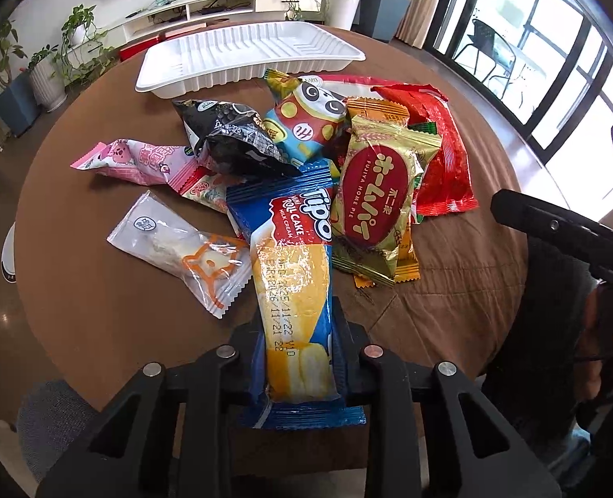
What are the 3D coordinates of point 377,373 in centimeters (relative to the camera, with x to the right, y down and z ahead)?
(2.3, 4.0, 7.0)

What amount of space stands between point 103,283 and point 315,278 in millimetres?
163

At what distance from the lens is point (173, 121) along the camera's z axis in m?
0.215

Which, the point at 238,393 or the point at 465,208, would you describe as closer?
the point at 238,393

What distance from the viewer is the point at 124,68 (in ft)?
0.903

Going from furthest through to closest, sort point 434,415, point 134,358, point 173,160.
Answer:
point 173,160 > point 134,358 > point 434,415

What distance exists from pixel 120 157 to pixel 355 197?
199 mm

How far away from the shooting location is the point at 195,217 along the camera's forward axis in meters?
0.167

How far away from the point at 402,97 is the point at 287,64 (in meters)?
0.169

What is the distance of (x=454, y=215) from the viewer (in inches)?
8.06

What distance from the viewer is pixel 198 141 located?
5.80 inches

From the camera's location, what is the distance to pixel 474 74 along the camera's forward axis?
1.593 m

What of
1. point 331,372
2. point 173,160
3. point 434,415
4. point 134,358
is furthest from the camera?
point 173,160

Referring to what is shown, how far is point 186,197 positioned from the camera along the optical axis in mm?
167

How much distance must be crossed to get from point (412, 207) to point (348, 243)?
67 millimetres

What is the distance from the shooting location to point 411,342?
5.97 inches

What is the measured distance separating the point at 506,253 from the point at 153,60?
0.549 meters

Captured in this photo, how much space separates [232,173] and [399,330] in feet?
0.512

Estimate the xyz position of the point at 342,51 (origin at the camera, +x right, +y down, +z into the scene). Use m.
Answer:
(0.060, -0.311, 0.289)

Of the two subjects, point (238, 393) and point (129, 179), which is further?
point (129, 179)

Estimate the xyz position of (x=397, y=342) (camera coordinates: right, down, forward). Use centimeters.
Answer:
(6.2, 6.5, 15.1)

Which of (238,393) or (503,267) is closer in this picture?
(238,393)

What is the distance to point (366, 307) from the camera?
0.159 meters
